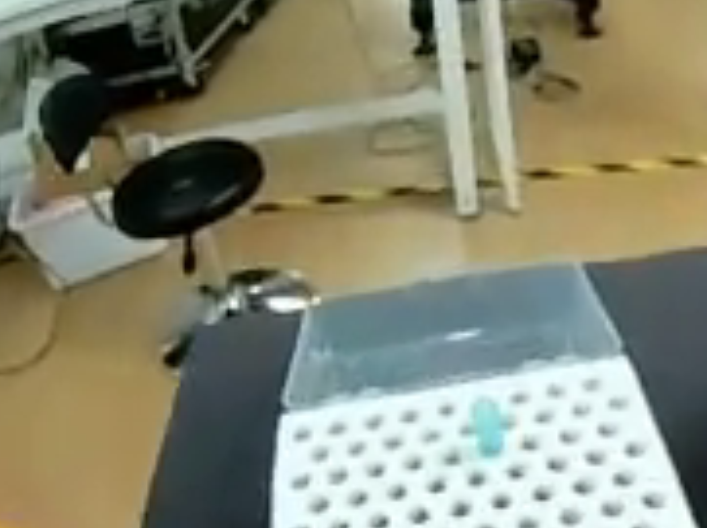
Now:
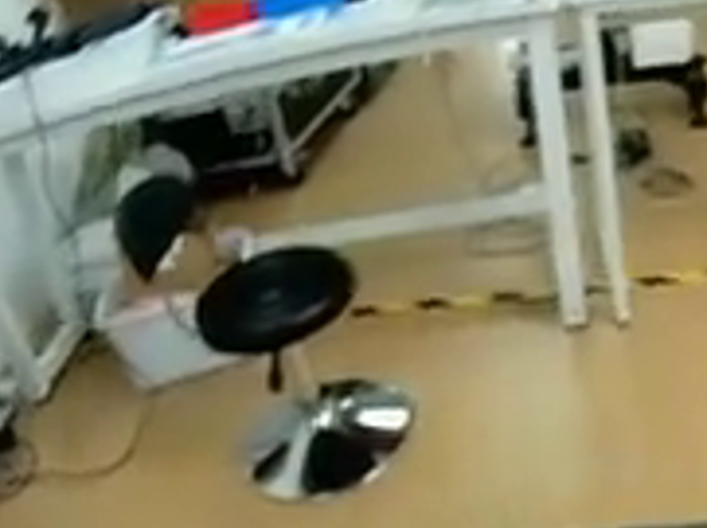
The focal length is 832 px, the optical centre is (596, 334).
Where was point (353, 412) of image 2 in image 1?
[260, 298]
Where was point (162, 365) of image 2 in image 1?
[73, 265]
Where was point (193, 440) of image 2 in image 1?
[106, 332]
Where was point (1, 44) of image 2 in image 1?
out of view
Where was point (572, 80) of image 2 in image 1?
out of view
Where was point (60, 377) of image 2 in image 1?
out of view
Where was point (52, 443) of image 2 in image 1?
out of view
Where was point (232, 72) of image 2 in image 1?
out of view
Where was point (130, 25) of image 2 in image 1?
out of view
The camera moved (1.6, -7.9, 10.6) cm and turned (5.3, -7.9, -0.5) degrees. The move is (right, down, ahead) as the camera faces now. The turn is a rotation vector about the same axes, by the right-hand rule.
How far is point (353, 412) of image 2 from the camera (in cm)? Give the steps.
Match in image 1: (260, 298)
Lens distortion: too large to triangulate
Depth ~ 163.7 cm
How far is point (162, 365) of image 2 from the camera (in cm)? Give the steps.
Match in image 1: (73, 265)
Lens distortion: too large to triangulate
Depth ~ 184.5 cm
